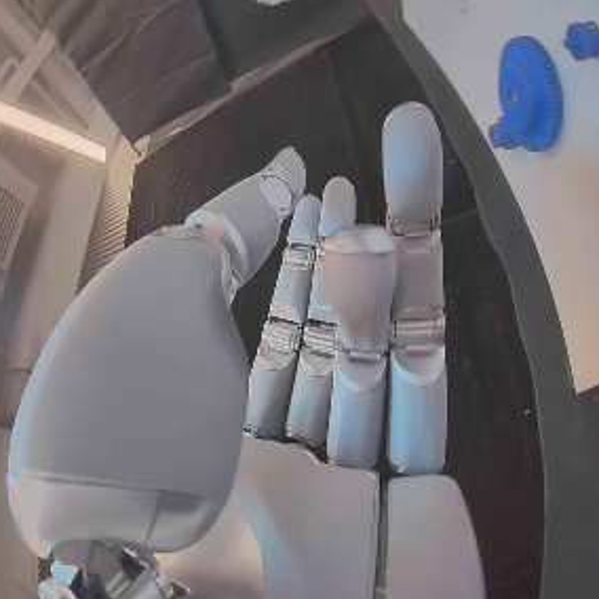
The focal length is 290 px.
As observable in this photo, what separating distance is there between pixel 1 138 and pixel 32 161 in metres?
0.31

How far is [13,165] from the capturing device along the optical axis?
1.27 metres

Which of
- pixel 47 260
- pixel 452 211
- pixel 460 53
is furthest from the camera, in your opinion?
pixel 47 260

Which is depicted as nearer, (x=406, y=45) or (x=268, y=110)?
(x=406, y=45)

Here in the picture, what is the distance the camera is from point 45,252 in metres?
1.45

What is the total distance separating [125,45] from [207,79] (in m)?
0.38

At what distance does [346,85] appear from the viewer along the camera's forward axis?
3.229ft

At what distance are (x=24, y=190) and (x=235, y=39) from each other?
5.795 ft

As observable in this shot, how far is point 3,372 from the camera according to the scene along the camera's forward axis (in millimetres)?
1182

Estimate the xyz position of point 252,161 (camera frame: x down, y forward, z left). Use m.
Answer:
(-0.416, 1.019, 0.168)

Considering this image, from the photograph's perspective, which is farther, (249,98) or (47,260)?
(47,260)

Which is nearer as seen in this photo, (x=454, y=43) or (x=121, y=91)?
(x=454, y=43)

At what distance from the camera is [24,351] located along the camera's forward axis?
1.24 metres

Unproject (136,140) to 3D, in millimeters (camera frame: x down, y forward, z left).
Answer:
(-643, 1178, 792)

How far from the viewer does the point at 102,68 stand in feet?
2.85

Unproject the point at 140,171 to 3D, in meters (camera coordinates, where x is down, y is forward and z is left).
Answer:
(-0.533, 1.264, 0.807)

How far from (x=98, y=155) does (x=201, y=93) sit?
97.7 centimetres

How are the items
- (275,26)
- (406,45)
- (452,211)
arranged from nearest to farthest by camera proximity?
(406,45) < (452,211) < (275,26)

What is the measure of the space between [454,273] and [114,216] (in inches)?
59.53

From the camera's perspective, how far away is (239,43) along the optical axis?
101.5cm

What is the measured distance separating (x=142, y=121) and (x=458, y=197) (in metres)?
1.34

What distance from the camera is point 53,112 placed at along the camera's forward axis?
171.2 centimetres

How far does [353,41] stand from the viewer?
1041 mm
